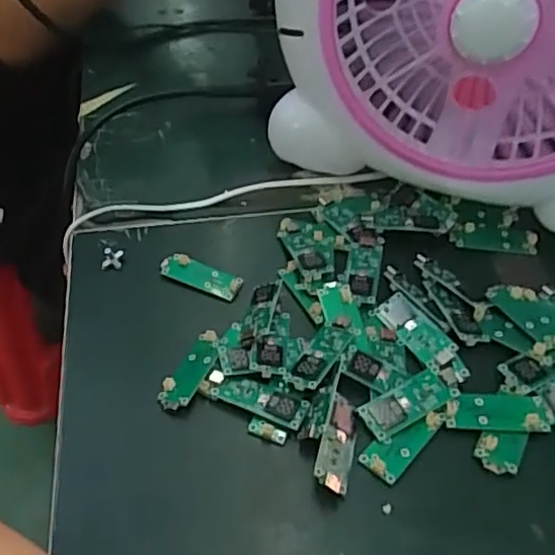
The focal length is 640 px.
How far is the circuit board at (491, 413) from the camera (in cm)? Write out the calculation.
Edges: (447, 410), (549, 414)
Actual size ≈ 4.9 cm
Size in the image = sqrt((549 - 447)^2 + (414 - 410)^2) = 102 px
Depth = focal length * actual size / size in the image = 640 * 4.9 / 102 = 30.7 cm
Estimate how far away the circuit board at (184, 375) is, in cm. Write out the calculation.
Edges: (215, 331), (163, 410)
Actual size ≈ 5.0 cm
Size in the image = sqrt((215 - 163)^2 + (410 - 331)^2) = 95 px
Depth = focal length * actual size / size in the image = 640 * 5.0 / 95 = 33.7 cm
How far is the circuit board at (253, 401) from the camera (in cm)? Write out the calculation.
Edges: (211, 387), (302, 423)
Actual size ≈ 4.9 cm
Size in the image = sqrt((302 - 211)^2 + (423 - 387)^2) = 98 px
Depth = focal length * actual size / size in the image = 640 * 4.9 / 98 = 32.0 cm
